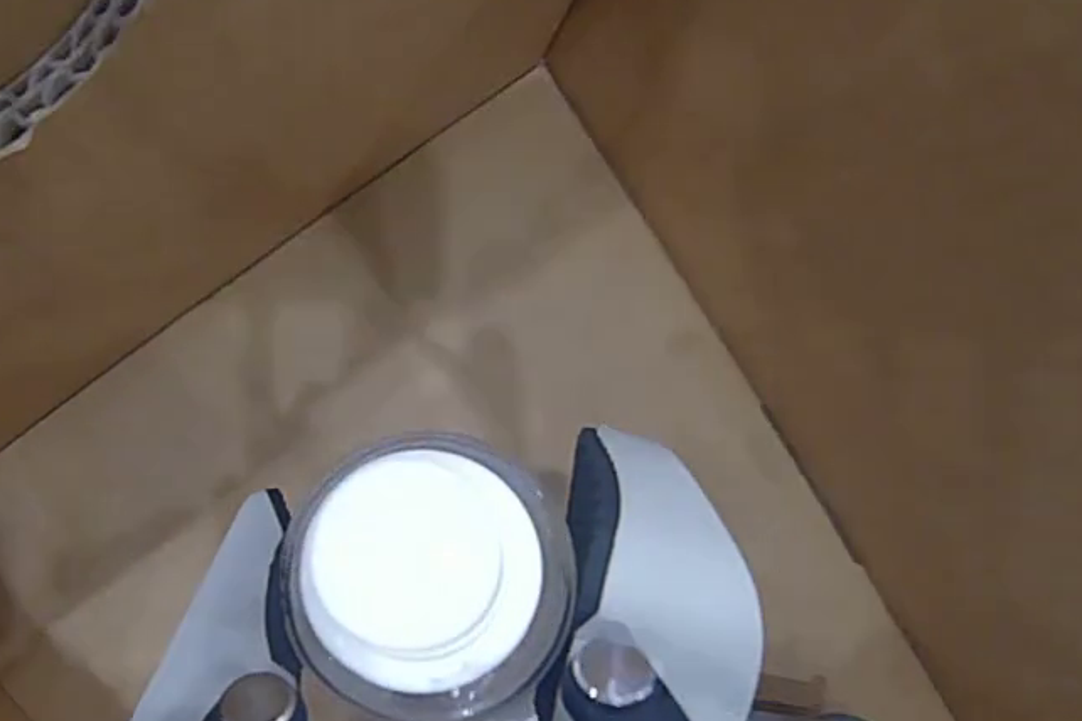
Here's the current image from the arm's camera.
Let's figure out how wide the white cap is. -> About 3.0 centimetres
